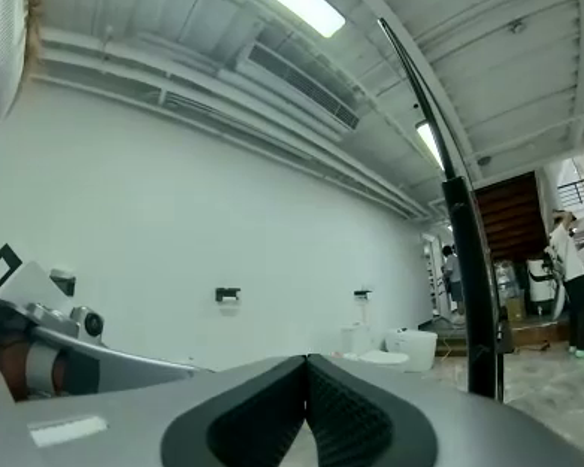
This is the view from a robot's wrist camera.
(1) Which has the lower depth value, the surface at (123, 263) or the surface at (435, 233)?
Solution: The surface at (123, 263) sits closer.
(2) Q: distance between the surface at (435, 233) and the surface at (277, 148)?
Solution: That's roughly 4.49 m.
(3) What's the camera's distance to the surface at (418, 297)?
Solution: I'd estimate 3.70 m.
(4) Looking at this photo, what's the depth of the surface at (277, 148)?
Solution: About 2.38 m from the camera.
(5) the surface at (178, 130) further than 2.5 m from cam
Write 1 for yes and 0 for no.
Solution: 0
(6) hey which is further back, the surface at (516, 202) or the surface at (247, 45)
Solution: The surface at (516, 202), it's more distant.
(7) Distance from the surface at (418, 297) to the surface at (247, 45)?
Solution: It comes to 4.38 m.
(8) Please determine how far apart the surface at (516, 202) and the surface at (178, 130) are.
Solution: Best guess: 5.16 m.
